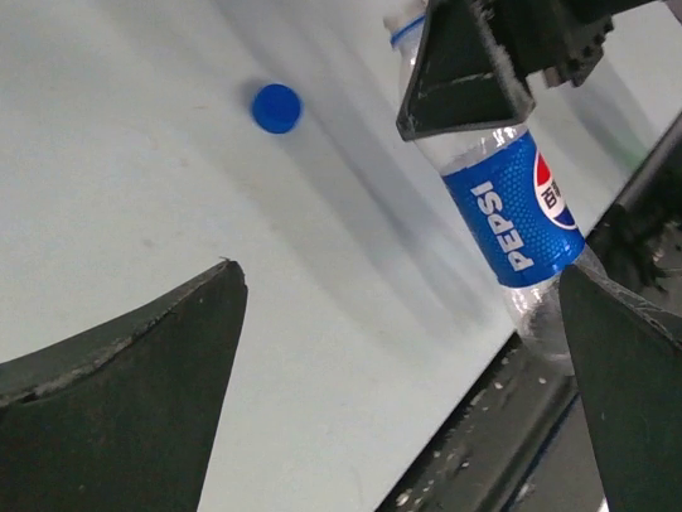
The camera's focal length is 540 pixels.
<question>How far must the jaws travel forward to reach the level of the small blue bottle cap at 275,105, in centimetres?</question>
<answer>That'd be 18.6 centimetres.</answer>
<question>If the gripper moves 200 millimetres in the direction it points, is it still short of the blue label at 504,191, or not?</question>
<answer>no</answer>
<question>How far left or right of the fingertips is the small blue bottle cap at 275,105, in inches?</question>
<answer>3.1 inches left to line up with the small blue bottle cap at 275,105.</answer>
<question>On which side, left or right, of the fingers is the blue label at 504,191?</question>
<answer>Right, no doubt.</answer>
